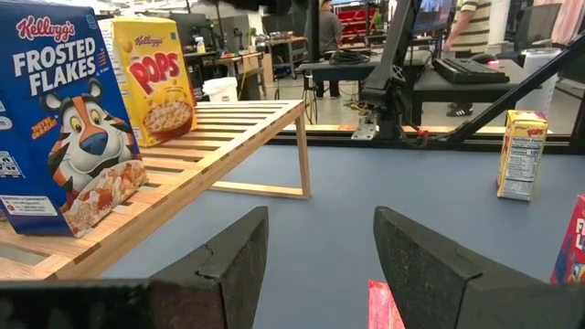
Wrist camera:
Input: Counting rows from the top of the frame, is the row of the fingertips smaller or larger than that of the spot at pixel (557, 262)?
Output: Smaller
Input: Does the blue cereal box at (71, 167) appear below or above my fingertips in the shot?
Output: Above
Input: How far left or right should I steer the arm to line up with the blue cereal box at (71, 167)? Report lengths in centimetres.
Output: 13.3 centimetres left
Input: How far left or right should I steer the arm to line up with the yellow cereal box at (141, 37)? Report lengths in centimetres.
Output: 16.0 centimetres left
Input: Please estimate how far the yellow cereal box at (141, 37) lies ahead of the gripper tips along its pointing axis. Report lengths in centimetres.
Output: Approximately 21.3 centimetres
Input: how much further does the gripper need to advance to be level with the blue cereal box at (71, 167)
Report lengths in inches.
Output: Approximately 2.1 inches
